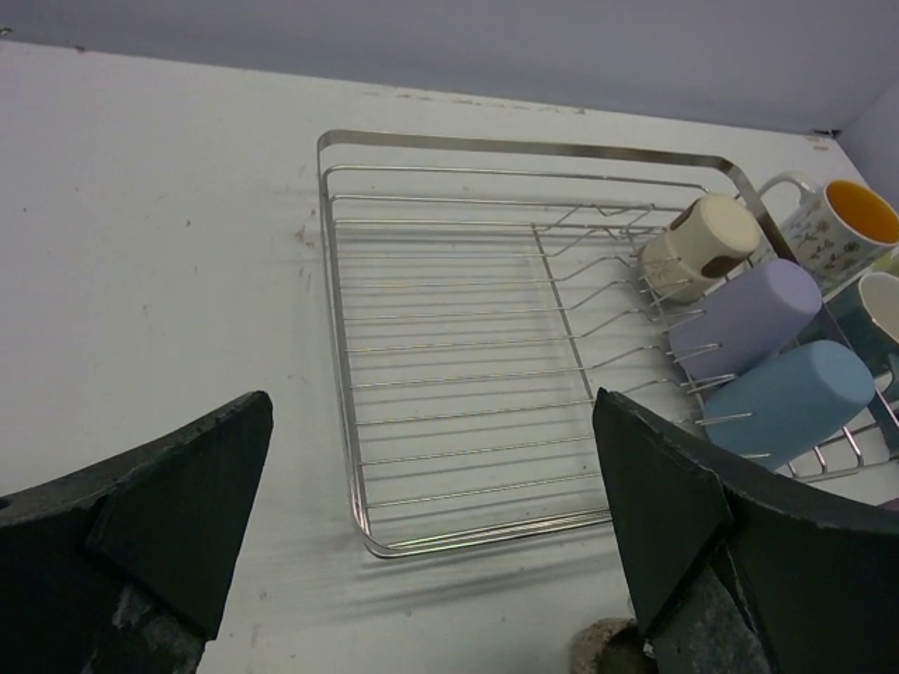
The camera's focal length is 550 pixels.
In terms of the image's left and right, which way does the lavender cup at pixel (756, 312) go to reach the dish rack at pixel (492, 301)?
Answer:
Left.
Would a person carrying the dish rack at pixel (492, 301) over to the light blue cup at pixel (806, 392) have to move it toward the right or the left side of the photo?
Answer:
Right.
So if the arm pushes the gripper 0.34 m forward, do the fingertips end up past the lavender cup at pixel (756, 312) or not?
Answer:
Yes.
